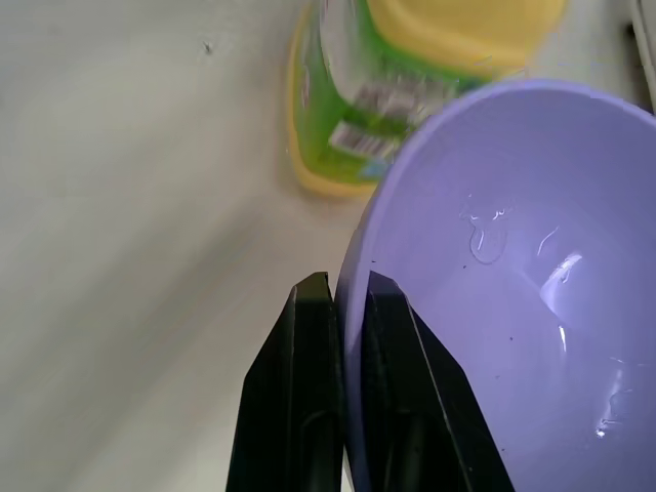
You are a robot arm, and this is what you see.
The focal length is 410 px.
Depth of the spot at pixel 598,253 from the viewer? 14.0 cm.
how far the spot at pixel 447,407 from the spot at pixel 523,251 9.5 cm.
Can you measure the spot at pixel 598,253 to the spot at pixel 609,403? 5.1 cm.
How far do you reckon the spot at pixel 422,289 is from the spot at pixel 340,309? 5.8 cm.
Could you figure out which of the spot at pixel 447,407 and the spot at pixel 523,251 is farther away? The spot at pixel 523,251.
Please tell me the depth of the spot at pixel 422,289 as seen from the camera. 12.7 cm.
